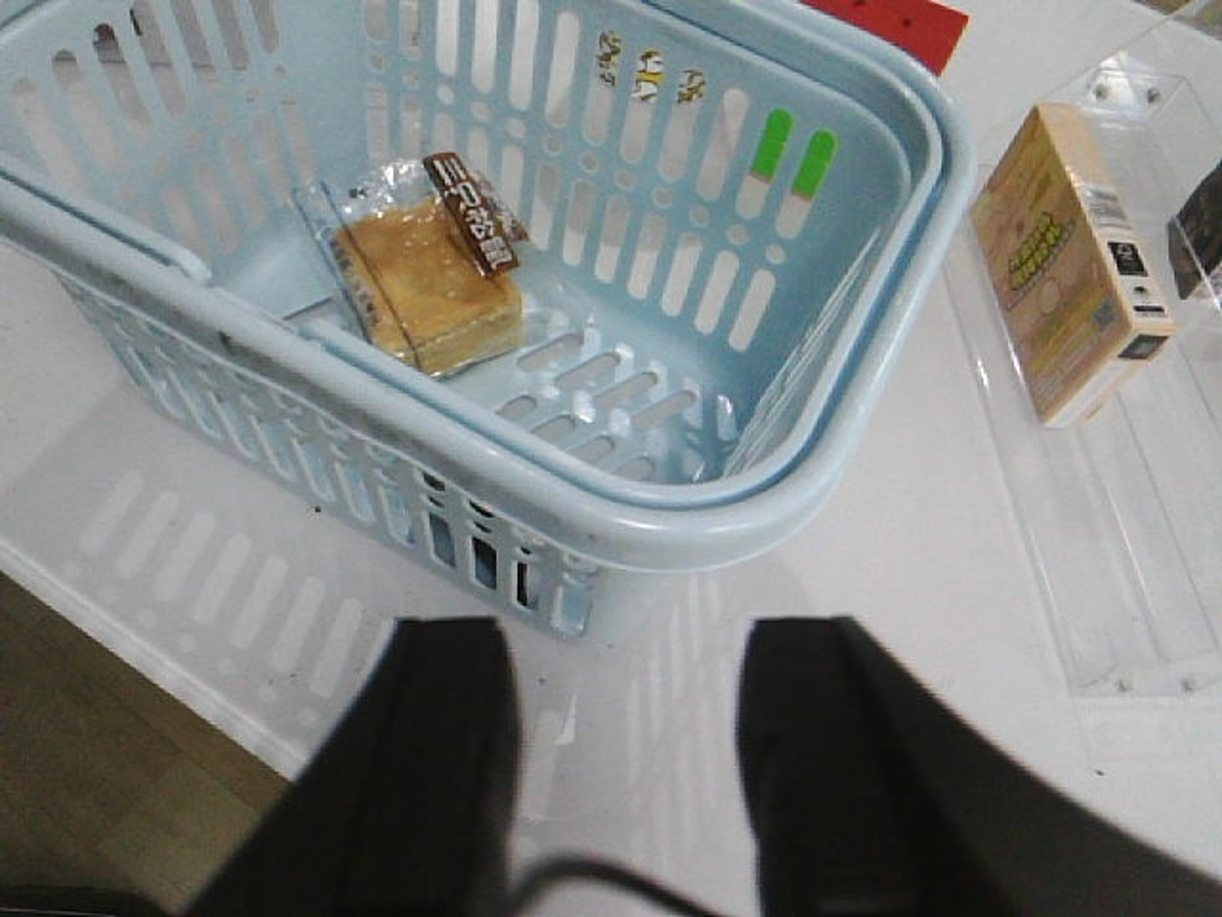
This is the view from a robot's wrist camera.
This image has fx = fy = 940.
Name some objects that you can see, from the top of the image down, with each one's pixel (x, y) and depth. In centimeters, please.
- light blue plastic basket: [739, 216], 40.5 cm
- brown packaged snack: [422, 298], 42.6 cm
- yellow brown carton box: [1083, 310], 46.0 cm
- clear plastic container: [1119, 512], 48.1 cm

